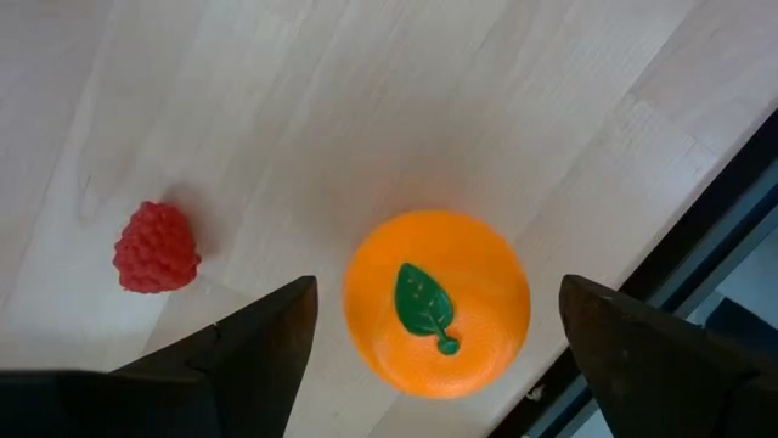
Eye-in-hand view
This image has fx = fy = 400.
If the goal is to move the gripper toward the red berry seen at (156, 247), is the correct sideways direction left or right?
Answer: left
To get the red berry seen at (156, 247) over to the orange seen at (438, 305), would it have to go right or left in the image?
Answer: right
